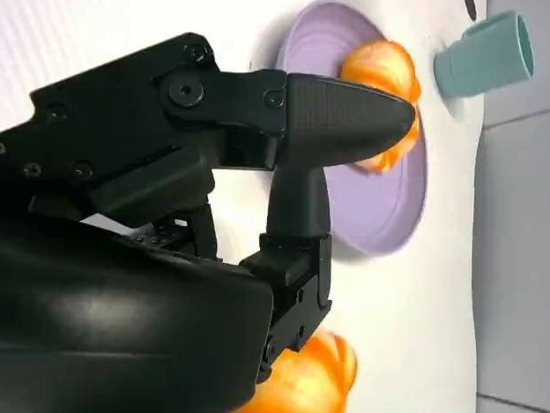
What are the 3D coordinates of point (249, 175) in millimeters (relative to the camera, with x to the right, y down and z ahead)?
(-17, -21, 236)

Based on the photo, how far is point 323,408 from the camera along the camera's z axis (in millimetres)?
163

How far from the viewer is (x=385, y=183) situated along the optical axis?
13.73 inches

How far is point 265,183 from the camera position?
0.245m

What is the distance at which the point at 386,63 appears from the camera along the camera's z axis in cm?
29.1

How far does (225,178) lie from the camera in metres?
0.222

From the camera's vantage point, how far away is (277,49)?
0.857 feet

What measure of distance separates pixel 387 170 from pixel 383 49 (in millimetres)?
109

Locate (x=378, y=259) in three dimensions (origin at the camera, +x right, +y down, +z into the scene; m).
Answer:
(0.101, 0.052, 0.337)

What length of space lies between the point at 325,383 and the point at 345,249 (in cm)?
14.7

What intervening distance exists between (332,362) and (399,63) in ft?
0.809

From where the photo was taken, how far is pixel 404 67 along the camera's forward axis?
0.296 m

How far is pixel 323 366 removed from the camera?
0.566 feet

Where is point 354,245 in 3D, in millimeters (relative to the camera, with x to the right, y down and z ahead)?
(64, 32, 277)

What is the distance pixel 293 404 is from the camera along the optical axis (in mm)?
157
